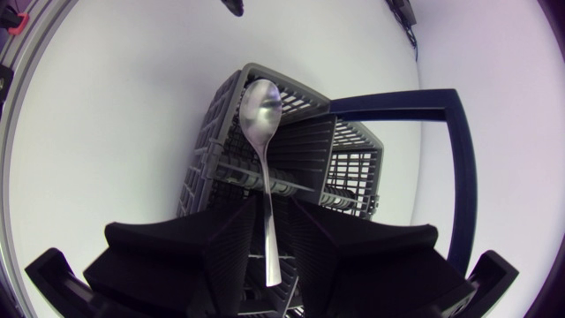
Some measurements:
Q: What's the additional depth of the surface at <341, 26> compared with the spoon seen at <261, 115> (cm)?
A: ~23 cm
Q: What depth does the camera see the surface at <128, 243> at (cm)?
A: ~3 cm
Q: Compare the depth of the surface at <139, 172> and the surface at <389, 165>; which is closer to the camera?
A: The surface at <139, 172>
